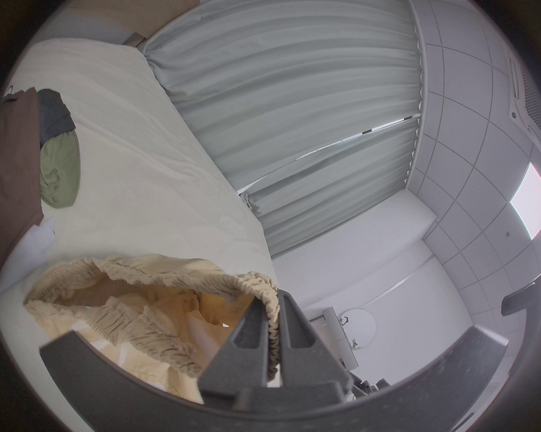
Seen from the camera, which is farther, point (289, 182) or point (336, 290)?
point (336, 290)

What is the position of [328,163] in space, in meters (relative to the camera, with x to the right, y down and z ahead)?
(0.587, -0.529, 1.361)

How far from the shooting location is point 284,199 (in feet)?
5.17

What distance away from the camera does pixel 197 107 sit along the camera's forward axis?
0.80 m

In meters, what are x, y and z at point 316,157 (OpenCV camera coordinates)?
(0.443, -0.568, 1.304)

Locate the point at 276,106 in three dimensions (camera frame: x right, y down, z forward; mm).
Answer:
(47, -813, 925)

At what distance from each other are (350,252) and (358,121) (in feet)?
5.77

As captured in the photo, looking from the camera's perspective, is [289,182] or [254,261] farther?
[289,182]

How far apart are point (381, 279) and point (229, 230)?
2.58 metres

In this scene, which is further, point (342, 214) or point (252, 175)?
point (342, 214)

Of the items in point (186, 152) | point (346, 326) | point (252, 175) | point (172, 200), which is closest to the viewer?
point (172, 200)

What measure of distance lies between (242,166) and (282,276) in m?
1.73

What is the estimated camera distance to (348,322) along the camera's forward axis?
73.48 inches

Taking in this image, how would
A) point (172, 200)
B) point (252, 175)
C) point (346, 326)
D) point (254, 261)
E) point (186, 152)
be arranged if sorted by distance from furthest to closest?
point (346, 326), point (252, 175), point (254, 261), point (186, 152), point (172, 200)

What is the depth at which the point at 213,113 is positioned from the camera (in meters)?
0.86

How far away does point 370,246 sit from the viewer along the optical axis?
1.93 m

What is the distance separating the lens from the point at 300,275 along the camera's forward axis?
6.961ft

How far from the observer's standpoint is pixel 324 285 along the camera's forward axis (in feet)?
6.51

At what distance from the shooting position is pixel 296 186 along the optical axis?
1471 millimetres

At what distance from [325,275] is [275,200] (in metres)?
1.39

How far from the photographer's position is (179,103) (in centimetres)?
73.2

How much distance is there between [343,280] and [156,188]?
7.685 feet

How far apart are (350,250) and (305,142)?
5.628 ft
